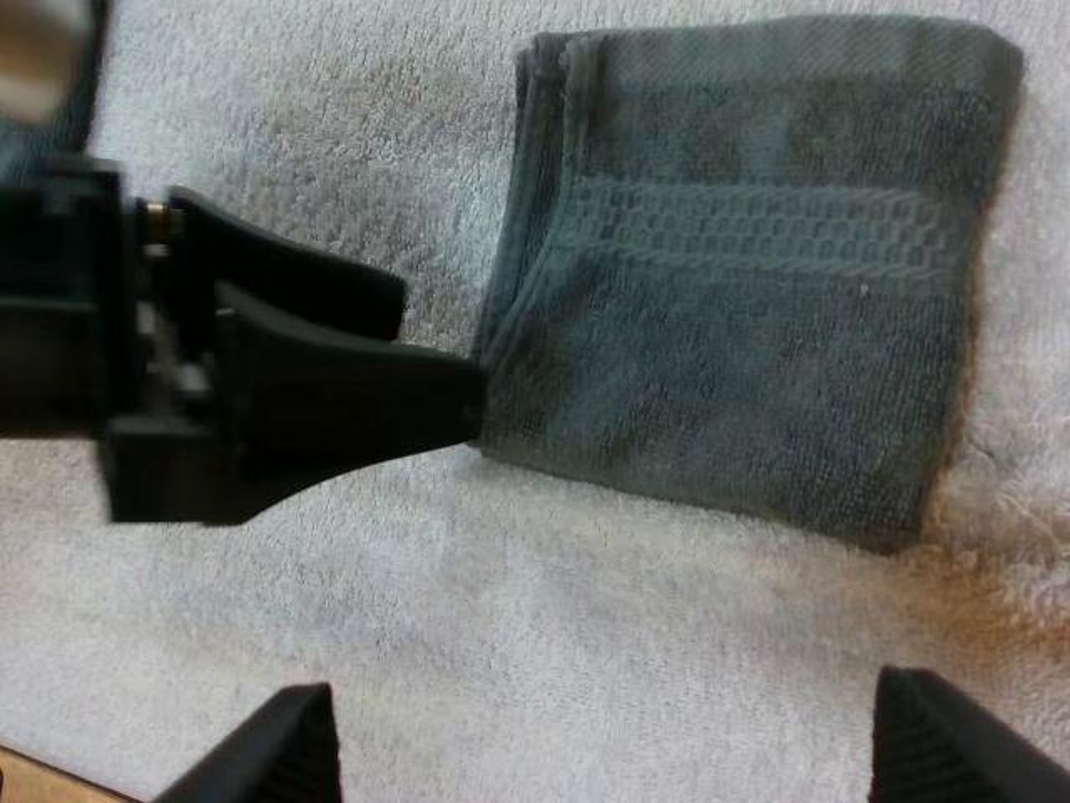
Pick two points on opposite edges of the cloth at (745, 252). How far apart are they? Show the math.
Physical span ≈ 15.1 cm
Edges: (508, 207), (966, 295)
Span in pixels = √((966 - 508)² + (295 - 207)²) = 466 px
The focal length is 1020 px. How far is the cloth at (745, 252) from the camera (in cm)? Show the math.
Distance from the camera = focal length · physical span / span in pixels = 1020 · 15.1 / 466 = 33.1 cm
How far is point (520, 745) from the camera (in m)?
0.355
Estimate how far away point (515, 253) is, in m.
0.353
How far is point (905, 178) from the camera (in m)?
0.301
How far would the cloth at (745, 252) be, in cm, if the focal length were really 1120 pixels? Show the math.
Distance from the camera = focal length · physical span / span in pixels = 1120 · 15.1 / 466 = 36.3 cm
